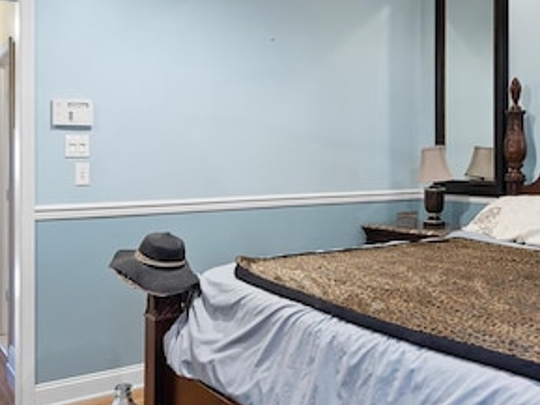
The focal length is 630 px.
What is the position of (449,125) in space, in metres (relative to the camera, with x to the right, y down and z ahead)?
(1.25, -0.53, 4.25)

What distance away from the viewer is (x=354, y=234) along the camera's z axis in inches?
170

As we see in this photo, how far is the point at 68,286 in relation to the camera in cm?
349

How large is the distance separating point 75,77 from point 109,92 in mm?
171

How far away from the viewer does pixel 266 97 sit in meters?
3.93

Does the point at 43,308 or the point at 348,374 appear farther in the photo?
the point at 43,308

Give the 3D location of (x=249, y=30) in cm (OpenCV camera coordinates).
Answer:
(-11, -103, 385)

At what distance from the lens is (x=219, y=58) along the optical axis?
3771mm

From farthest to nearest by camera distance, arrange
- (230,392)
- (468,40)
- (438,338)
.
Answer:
(468,40) → (230,392) → (438,338)

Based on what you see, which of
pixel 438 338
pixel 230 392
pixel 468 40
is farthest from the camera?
pixel 468 40

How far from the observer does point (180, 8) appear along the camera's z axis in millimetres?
3642

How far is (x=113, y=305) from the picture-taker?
359cm

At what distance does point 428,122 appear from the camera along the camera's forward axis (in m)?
4.44

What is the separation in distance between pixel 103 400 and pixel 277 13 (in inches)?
93.8

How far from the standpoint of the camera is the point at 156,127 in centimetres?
363

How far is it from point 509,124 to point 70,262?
99.8 inches

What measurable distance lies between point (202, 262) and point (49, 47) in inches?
54.3

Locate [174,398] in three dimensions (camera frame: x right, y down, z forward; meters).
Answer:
(-0.34, 0.74, 2.54)

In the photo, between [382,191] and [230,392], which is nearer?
[230,392]

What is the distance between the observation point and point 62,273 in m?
3.47

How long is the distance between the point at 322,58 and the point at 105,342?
211 centimetres

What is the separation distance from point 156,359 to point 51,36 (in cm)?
177

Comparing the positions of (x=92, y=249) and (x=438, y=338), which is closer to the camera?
(x=438, y=338)
